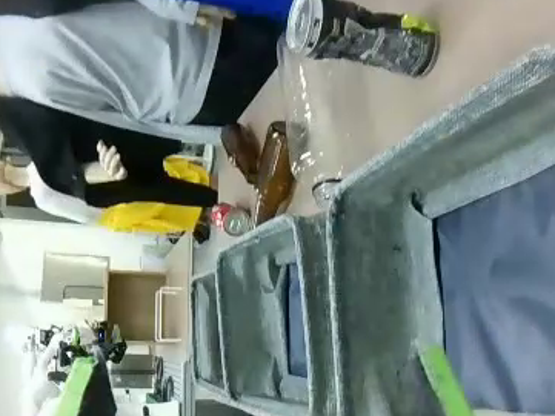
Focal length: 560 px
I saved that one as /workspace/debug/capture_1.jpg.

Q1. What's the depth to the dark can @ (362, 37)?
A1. Estimated at 0.463 m.

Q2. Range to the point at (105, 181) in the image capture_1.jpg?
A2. Around 1.316 m.

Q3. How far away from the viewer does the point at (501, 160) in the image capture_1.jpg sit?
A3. Maybe 0.380 m.

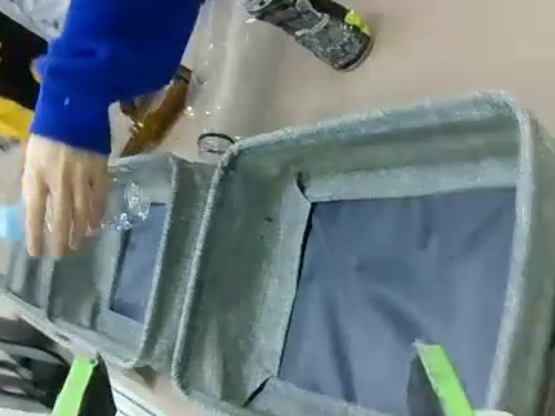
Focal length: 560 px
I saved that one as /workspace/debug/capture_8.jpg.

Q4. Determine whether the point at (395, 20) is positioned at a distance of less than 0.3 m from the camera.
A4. no

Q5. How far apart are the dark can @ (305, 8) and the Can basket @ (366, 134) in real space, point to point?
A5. Roughly 0.157 m in a straight line.

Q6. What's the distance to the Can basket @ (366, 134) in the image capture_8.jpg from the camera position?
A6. 0.380 m.

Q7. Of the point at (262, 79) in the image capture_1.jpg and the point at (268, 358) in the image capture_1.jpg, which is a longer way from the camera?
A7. That's the point at (262, 79) in the image capture_1.jpg.

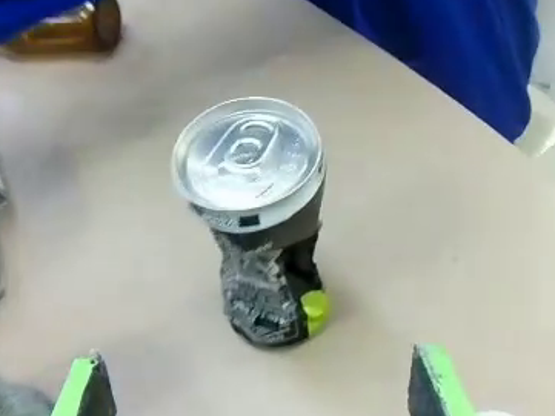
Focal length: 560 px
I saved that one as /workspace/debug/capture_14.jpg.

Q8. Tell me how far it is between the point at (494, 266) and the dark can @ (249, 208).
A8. My estimate is 0.182 m.

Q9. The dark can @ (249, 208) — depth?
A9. 0.184 m, roughly.

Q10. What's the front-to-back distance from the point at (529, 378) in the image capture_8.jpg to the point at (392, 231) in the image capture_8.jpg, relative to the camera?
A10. Roughly 0.157 m.

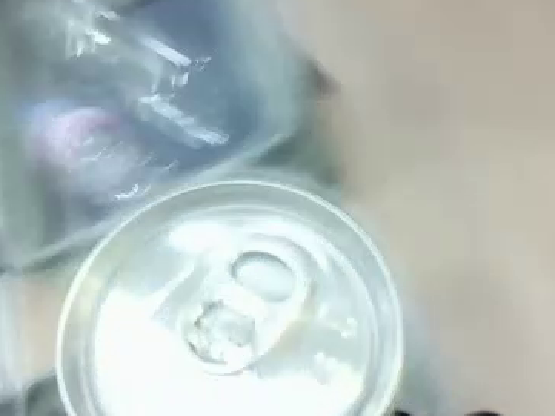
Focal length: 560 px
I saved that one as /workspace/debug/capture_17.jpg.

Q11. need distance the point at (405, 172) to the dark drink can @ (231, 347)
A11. Best guess: 0.291 m.

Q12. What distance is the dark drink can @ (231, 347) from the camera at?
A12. Estimated at 0.089 m.

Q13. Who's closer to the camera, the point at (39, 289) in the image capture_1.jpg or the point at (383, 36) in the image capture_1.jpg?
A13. The point at (383, 36) in the image capture_1.jpg sits closer.

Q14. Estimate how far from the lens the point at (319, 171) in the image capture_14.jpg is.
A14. The camera is 0.194 m from the point at (319, 171) in the image capture_14.jpg.

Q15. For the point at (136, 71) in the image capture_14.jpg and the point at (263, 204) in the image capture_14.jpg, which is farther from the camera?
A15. the point at (136, 71) in the image capture_14.jpg

